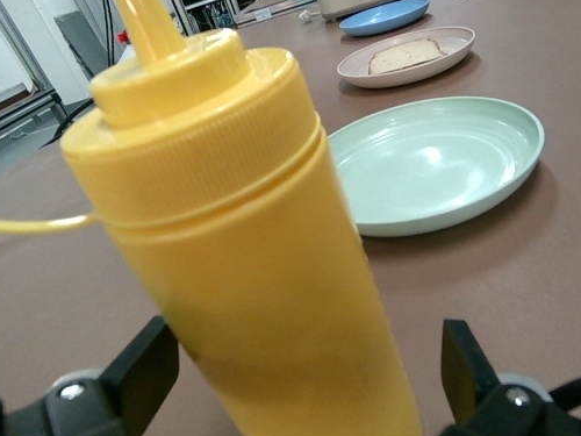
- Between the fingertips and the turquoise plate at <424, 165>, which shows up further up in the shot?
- The turquoise plate at <424, 165> is further up in the shot.
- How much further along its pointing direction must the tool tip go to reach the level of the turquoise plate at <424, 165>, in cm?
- Approx. 21.5cm.
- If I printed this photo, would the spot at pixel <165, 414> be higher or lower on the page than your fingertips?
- In the photo, the spot at pixel <165, 414> appears lower than the fingertips.
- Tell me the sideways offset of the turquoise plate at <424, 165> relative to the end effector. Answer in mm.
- From here, 80mm right.
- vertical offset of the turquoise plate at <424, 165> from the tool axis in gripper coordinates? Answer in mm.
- The gripper should go 34mm up.
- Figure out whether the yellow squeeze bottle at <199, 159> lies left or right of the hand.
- The yellow squeeze bottle at <199, 159>? left.
